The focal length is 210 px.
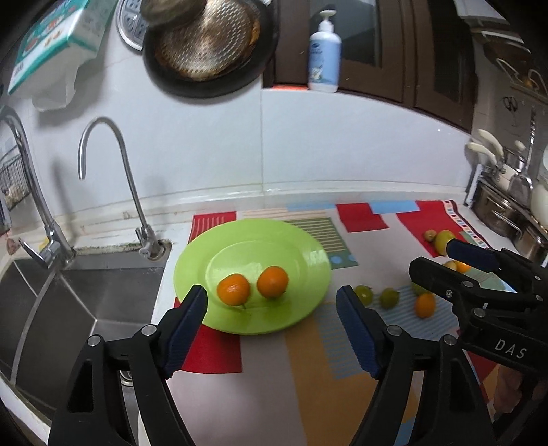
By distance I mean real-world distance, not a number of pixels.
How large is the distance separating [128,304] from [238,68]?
41.1 cm

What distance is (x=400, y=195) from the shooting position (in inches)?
18.05

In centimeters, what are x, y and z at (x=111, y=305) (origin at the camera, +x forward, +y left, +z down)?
(26.3, 26.9, 12.1)

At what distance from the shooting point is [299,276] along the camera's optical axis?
289mm

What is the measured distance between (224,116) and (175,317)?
348mm

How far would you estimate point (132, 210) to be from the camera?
1.270 feet

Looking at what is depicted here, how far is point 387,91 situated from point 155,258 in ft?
2.118

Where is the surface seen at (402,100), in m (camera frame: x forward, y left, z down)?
(0.390, -0.345, -0.348)

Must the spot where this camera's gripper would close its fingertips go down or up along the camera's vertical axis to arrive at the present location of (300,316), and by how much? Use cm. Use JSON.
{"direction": "down", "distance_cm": 6.0}

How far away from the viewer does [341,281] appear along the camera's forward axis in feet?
0.945

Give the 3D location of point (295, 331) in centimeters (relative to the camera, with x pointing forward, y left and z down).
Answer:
(22.7, -2.8, 11.5)

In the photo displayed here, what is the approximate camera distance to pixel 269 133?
359 mm

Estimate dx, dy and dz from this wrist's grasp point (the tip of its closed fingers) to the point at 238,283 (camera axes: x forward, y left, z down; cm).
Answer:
(10.8, 3.8, 2.4)

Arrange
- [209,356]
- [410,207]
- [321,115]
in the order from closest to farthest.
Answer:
[209,356] → [321,115] → [410,207]

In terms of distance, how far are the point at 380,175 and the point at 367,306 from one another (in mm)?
332

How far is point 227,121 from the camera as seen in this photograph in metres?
0.333

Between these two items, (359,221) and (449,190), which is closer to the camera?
(359,221)

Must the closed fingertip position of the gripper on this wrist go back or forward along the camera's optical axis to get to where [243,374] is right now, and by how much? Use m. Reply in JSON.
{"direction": "forward", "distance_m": 0.052}

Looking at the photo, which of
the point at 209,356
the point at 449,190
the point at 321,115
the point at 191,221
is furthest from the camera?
the point at 449,190

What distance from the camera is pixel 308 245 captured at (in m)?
0.330

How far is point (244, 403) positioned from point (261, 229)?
27.4 centimetres

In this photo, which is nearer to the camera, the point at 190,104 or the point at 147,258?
the point at 190,104

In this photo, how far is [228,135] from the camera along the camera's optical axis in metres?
0.350

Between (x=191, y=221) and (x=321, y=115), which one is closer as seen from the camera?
(x=321, y=115)

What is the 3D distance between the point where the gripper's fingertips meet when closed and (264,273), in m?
0.125

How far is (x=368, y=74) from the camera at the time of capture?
0.352 m

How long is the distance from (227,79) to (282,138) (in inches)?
5.99
